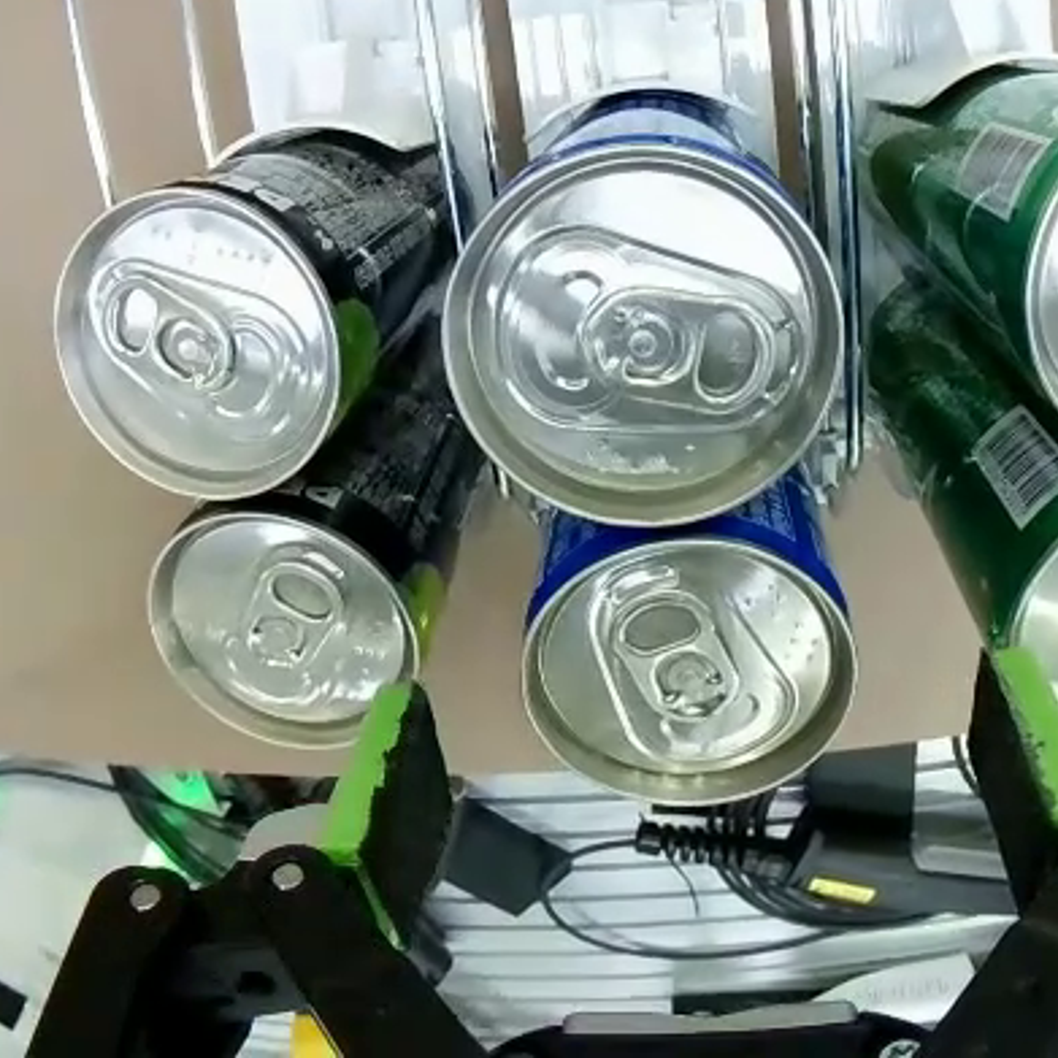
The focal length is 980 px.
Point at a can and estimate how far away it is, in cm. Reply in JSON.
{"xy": [688, 653], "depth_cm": 14.1}
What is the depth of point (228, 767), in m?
0.347
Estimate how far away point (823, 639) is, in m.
0.141
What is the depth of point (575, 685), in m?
0.146
